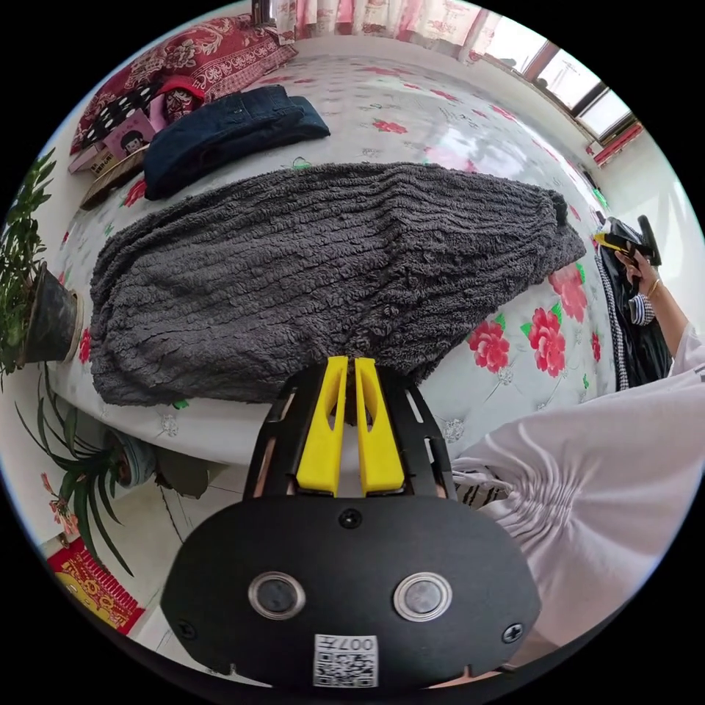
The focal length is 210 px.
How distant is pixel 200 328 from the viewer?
0.518 ft

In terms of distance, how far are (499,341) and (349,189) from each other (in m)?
0.255

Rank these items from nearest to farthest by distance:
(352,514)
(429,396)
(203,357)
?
(352,514)
(203,357)
(429,396)

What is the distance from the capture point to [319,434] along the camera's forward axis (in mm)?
76

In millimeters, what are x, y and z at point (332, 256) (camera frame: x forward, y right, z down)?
(182, -23, -97)

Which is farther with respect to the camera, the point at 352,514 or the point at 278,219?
the point at 278,219

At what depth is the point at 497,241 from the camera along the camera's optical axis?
197mm

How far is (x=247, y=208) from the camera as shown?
17.4 centimetres

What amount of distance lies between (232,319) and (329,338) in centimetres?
9.2

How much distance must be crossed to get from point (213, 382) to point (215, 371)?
1.5cm

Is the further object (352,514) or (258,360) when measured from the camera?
(258,360)

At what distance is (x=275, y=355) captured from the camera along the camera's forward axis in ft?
0.544

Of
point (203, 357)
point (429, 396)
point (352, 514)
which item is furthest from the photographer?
point (429, 396)

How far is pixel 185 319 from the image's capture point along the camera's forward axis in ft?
0.515

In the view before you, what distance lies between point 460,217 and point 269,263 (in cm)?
22.6

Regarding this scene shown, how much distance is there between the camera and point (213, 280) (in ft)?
0.544

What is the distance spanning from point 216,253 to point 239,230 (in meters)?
0.036

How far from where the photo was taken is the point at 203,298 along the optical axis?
16.4 cm

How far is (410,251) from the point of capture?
7.03 inches

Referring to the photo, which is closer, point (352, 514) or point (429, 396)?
point (352, 514)

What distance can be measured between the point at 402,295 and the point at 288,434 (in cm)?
14.7

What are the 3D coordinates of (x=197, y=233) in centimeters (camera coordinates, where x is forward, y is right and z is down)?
(16.6, -18.0, -14.1)

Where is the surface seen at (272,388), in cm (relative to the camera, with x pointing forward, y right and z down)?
(17.5, -7.5, 2.7)
